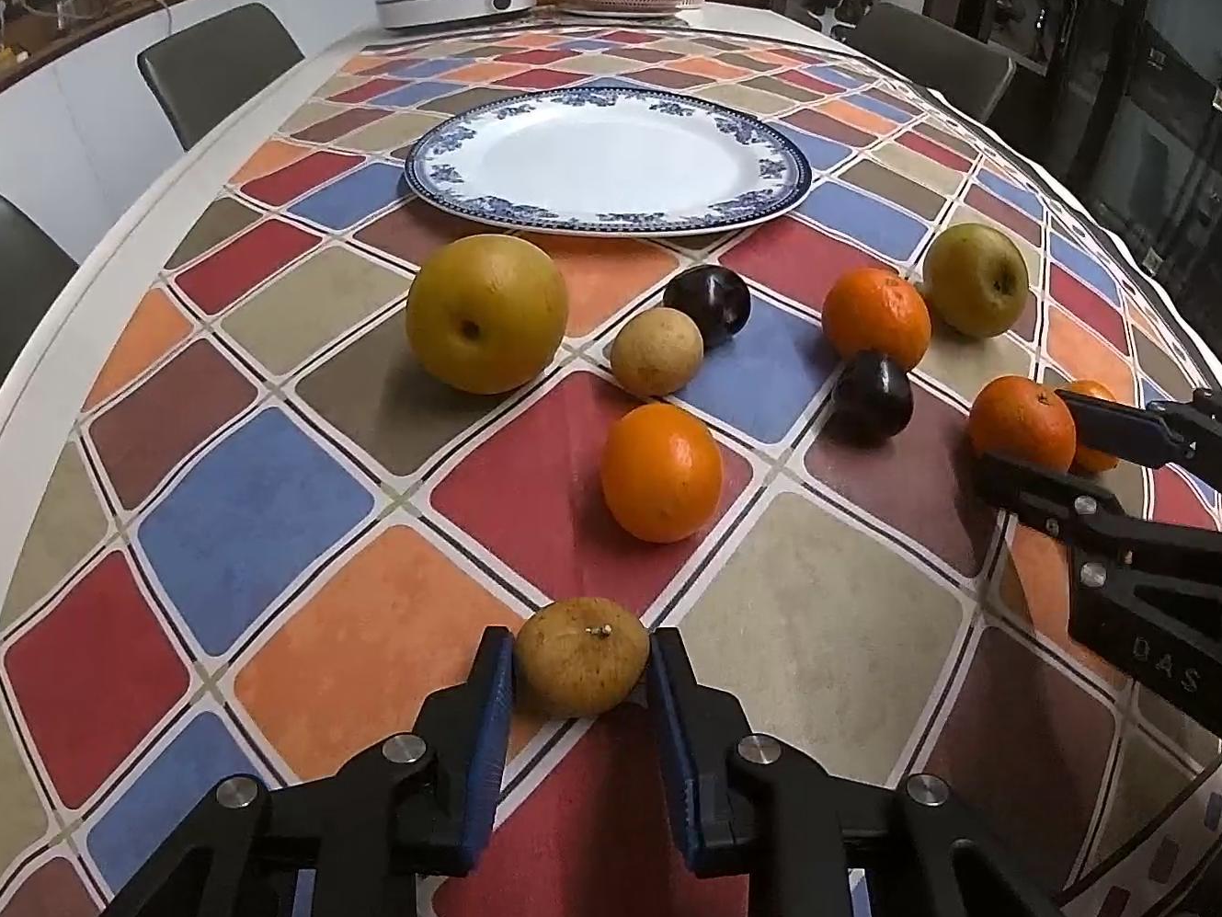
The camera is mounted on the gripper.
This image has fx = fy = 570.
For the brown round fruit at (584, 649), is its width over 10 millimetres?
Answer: yes
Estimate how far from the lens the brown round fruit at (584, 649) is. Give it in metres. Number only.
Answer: 0.103
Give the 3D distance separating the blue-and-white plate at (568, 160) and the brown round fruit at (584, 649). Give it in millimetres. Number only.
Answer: 271
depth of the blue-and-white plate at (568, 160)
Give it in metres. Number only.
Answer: 0.269
